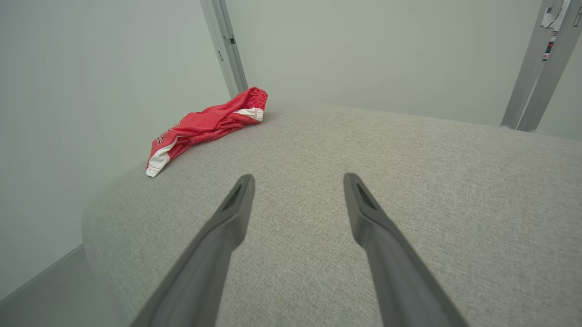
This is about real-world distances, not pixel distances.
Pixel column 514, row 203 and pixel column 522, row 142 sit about 14.3 cm from each other.
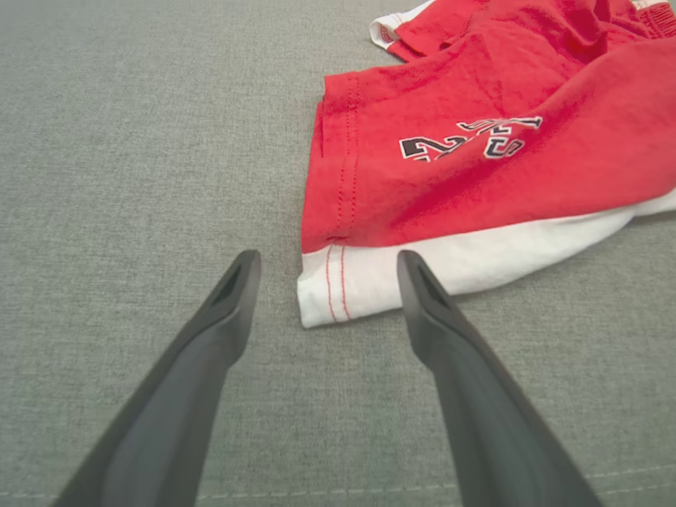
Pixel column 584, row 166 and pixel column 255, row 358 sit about 15.8 cm from each other.
